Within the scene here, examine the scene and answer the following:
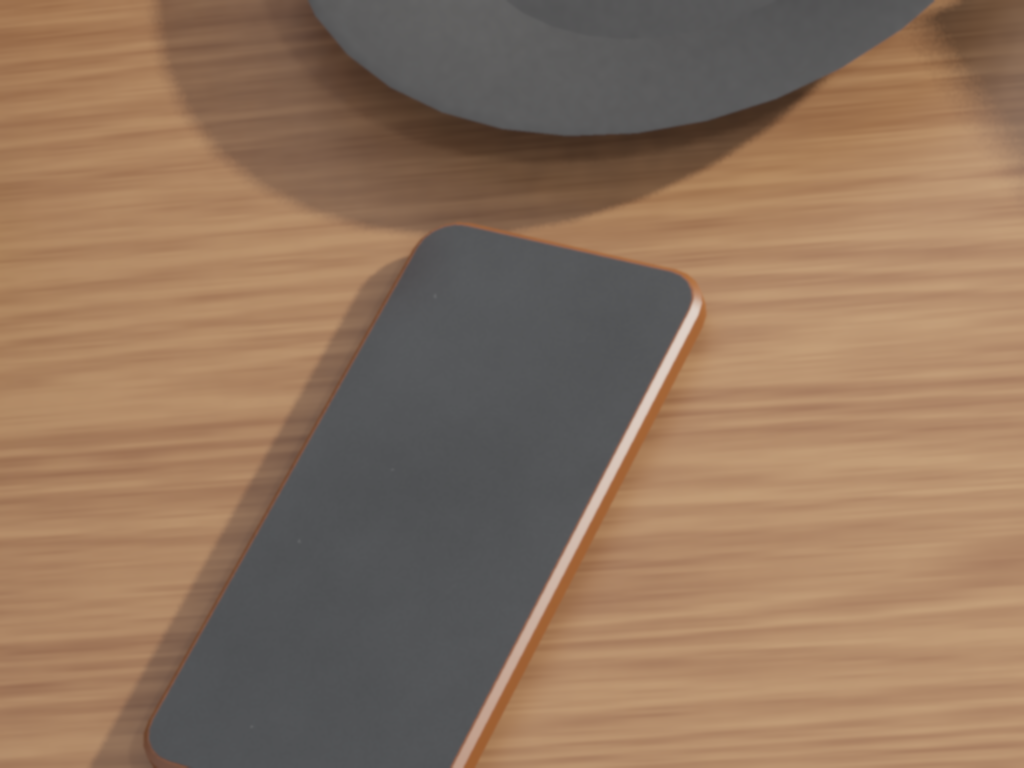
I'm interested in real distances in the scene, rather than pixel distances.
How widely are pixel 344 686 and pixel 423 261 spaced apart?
12.0 cm

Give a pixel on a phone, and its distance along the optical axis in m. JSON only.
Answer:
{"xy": [433, 511], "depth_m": 1.022}

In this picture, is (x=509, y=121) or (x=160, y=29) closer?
(x=509, y=121)

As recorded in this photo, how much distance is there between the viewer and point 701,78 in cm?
107.2

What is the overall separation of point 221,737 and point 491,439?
0.312 ft

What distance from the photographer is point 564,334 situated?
1.043m

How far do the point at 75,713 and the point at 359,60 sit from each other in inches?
7.20

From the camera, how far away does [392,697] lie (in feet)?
3.263

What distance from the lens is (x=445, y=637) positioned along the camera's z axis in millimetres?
1001

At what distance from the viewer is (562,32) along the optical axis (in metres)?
1.105

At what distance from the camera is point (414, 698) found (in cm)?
99.3

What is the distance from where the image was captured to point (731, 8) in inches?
43.15

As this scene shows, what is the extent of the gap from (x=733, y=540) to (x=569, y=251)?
0.092 metres

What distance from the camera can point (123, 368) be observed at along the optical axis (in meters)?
1.084

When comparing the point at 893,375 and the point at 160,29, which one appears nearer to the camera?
the point at 893,375

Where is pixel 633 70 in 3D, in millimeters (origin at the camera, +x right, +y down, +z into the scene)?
(30, -76, 1084)

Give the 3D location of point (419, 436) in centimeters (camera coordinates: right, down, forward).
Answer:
(-2.2, 1.2, 103.7)

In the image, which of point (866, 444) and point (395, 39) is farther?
point (395, 39)
